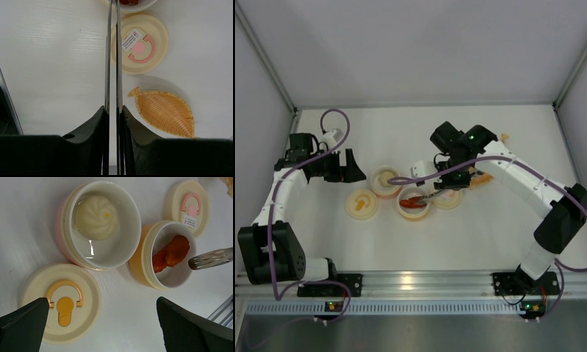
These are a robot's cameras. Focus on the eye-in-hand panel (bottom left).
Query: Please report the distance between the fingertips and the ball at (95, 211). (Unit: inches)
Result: Around 5.2 in
